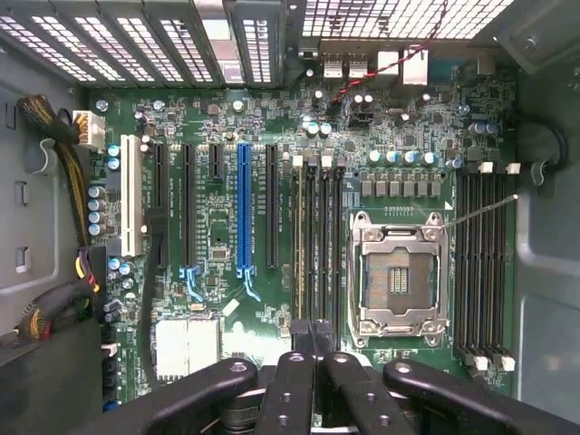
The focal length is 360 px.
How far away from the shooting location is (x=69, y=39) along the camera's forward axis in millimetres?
191

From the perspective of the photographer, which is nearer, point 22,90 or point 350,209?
point 22,90

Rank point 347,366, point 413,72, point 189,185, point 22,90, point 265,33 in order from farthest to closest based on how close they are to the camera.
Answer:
point 189,185 > point 413,72 > point 22,90 > point 265,33 > point 347,366

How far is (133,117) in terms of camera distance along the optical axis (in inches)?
10.42

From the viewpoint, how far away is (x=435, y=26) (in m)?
0.21

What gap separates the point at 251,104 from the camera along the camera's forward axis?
26.7 centimetres

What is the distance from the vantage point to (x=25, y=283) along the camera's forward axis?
0.21 metres

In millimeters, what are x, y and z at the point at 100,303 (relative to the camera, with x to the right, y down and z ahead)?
(-138, 59, 258)

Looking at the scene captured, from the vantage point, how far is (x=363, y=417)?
3.01 inches

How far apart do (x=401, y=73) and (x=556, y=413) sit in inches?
9.97

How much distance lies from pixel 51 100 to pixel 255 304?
198mm

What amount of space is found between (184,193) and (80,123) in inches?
3.19

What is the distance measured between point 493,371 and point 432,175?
161mm

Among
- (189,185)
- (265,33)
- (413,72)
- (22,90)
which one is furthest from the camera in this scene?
(189,185)

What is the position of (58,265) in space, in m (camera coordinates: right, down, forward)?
(-0.157, 0.030, 0.241)

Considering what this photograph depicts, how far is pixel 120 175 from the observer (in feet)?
0.86

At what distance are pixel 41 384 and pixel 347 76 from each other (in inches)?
10.61

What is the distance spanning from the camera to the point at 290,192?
269mm

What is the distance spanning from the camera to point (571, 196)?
229mm

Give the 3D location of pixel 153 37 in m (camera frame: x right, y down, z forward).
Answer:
(-0.073, -0.099, 0.189)

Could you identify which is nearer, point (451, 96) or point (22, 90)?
point (22, 90)

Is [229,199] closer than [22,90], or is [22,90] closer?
[22,90]

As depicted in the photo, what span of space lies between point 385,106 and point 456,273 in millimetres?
138
